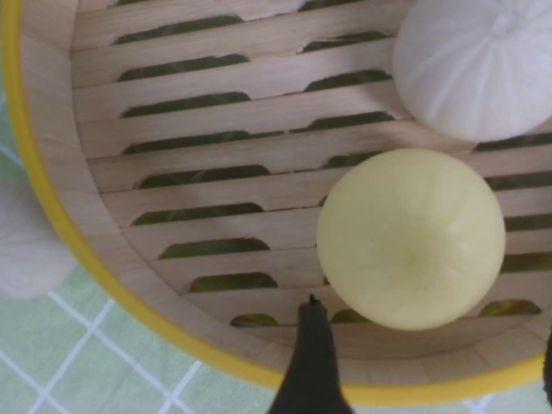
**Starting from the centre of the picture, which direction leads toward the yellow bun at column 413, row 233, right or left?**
right

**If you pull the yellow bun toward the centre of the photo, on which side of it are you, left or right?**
left

